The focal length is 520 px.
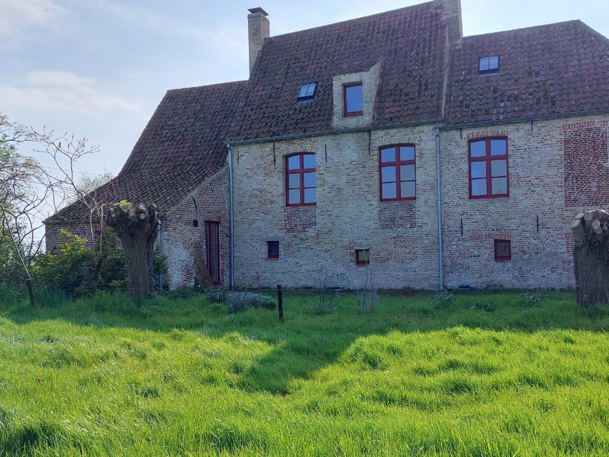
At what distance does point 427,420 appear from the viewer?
4.08 metres

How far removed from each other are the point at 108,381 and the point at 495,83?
13.9m

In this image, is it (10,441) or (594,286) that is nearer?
(10,441)

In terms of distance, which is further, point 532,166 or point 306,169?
point 306,169

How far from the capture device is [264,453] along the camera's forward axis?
3.48 m

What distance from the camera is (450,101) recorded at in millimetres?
15536

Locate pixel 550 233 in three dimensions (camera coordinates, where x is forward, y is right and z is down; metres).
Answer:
(14.08, 6.80, 0.13)

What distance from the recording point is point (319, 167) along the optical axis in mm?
16906

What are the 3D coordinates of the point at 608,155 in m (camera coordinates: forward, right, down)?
(13.59, 8.11, -1.94)

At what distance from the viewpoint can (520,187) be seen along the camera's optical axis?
47.4 ft

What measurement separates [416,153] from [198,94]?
1059 cm

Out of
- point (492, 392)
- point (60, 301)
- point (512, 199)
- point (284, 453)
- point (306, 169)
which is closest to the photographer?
point (284, 453)

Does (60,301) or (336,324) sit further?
(60,301)

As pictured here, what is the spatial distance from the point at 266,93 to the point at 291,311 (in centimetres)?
1038

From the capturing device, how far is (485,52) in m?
16.4

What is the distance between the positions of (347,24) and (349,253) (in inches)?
356

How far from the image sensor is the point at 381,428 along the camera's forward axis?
3.92m

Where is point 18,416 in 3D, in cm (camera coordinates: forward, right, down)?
(428, -233, 153)

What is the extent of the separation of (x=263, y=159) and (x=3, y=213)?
25.6 ft

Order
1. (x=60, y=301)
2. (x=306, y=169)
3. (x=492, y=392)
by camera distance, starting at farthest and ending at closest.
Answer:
(x=306, y=169), (x=60, y=301), (x=492, y=392)

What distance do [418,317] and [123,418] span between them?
664cm

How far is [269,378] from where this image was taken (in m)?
5.67

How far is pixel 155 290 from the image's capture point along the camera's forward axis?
12897 millimetres
